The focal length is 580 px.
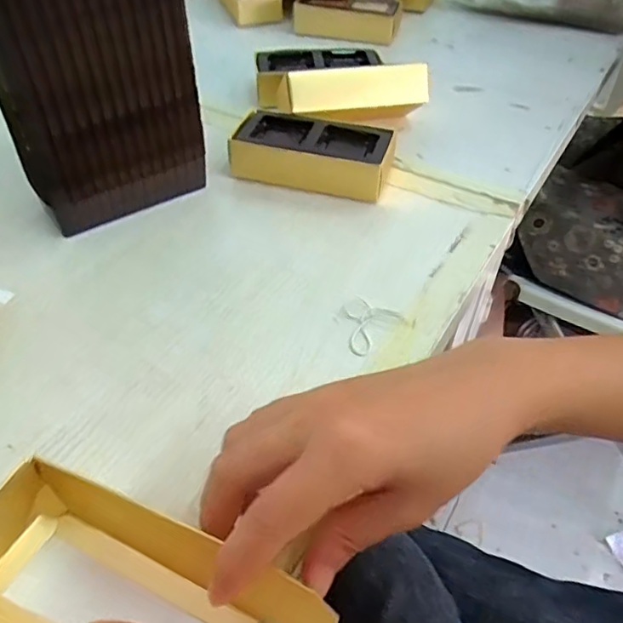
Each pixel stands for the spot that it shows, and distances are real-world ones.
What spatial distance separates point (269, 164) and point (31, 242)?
0.563 ft

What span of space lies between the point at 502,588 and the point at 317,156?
33.9 centimetres

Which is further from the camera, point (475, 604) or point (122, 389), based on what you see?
point (475, 604)

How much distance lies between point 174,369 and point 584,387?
7.87 inches

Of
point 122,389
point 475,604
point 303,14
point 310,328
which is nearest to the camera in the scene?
point 122,389

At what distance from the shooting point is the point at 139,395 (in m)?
0.296

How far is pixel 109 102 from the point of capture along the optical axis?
34.6 centimetres

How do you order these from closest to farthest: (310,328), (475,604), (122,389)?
(122,389) < (310,328) < (475,604)

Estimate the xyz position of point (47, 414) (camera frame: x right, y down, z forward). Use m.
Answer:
(-0.131, 0.051, 0.286)

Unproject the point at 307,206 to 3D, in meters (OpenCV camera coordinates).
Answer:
(-0.003, -0.077, 0.422)

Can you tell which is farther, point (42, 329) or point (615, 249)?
point (615, 249)

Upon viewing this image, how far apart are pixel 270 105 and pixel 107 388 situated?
1.041 feet

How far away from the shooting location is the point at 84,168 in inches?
14.28

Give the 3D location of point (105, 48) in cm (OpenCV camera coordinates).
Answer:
(-11.7, -14.9, 32.8)

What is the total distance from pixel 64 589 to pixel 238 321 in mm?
160

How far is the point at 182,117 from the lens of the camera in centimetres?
38.0

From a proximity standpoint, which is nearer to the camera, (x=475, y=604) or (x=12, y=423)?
(x=12, y=423)

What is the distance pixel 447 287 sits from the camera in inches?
13.93

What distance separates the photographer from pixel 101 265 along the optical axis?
0.367 m

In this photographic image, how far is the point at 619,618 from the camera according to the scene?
0.404 meters

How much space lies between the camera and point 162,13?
33.8cm

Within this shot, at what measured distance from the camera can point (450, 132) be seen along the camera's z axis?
559 millimetres

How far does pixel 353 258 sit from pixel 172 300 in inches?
4.63
